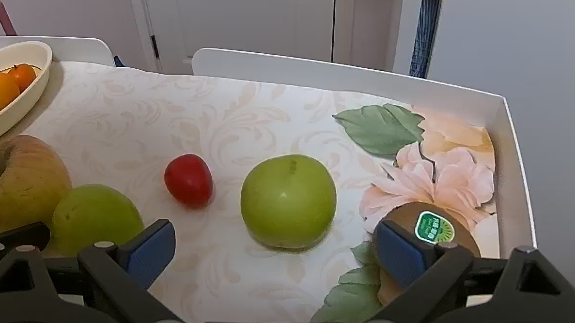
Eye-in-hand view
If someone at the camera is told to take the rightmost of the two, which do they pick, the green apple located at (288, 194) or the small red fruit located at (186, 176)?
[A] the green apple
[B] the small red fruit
A

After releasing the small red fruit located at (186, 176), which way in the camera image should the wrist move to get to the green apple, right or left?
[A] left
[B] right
B

